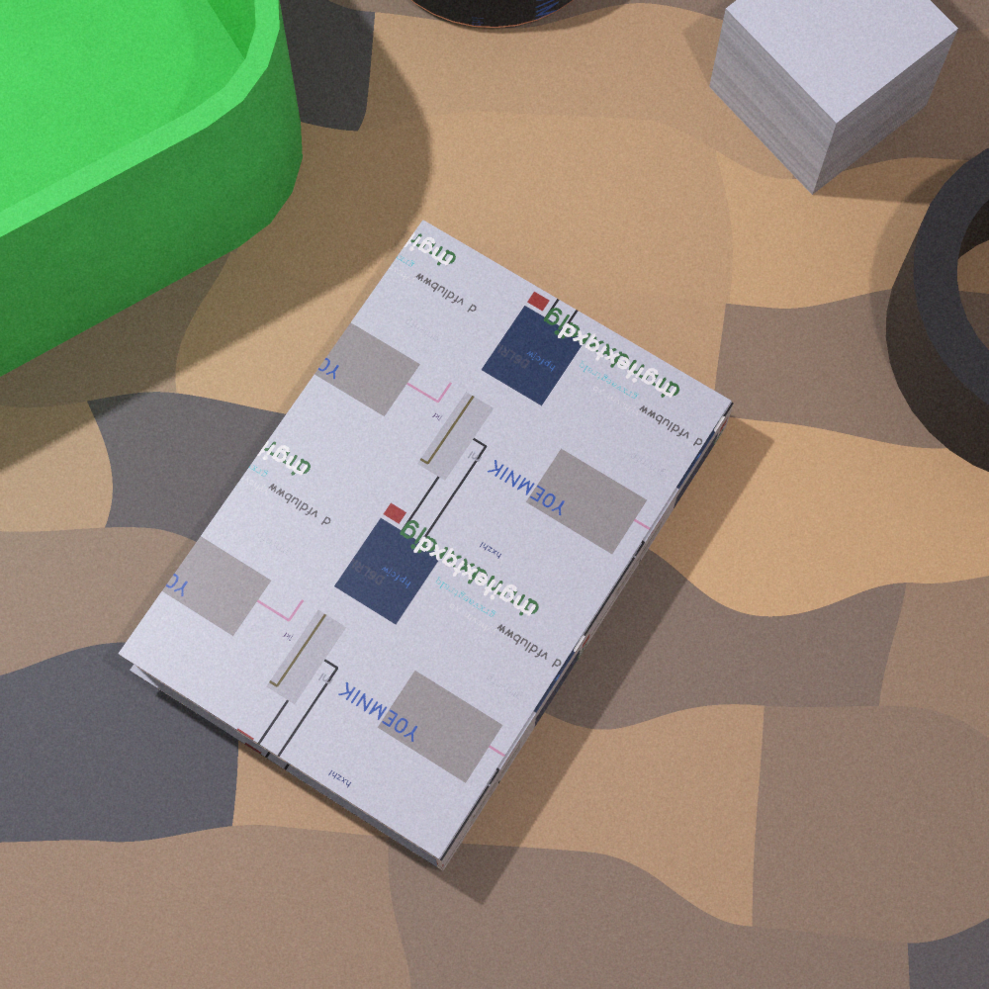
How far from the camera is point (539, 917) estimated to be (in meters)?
0.661

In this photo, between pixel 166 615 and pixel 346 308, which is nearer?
pixel 166 615

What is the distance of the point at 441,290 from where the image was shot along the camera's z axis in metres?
0.697

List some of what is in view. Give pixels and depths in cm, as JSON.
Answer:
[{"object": "book", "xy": [428, 542], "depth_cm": 67.2}]

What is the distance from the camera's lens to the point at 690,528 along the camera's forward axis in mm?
698

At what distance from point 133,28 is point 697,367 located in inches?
8.97

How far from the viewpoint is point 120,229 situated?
2.197ft

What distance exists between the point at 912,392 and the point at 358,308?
184 mm

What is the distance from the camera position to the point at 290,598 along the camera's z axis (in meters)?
0.666

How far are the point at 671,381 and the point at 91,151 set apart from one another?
8.39 inches

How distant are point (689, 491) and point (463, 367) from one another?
84 mm

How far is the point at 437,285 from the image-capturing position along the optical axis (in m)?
0.697

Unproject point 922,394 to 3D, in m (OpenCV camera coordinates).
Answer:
(0.137, -0.032, 0.695)

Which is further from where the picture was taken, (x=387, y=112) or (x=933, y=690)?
(x=387, y=112)

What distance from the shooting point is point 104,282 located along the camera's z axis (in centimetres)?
69.5

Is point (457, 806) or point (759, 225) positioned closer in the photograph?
point (457, 806)

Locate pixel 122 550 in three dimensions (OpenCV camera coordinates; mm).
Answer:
(-119, 18, 695)

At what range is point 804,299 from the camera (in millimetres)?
722
